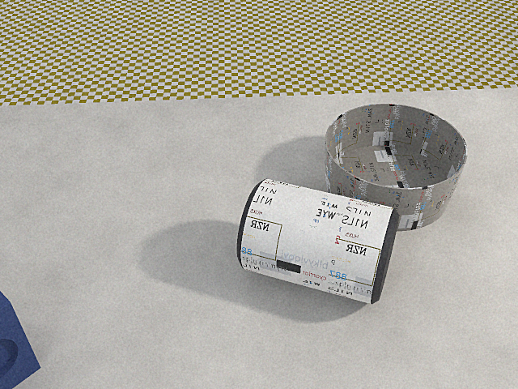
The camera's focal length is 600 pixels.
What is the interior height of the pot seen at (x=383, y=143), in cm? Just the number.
4.6
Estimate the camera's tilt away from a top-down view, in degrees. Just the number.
48
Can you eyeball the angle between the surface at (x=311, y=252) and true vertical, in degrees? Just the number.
31
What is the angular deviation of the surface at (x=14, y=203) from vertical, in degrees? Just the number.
90
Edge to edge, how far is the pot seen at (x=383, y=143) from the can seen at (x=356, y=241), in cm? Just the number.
2.3
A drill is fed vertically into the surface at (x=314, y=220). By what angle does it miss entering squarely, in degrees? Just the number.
24
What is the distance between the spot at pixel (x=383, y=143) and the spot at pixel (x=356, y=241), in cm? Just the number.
20.6
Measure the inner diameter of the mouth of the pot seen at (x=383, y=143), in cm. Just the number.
12.1
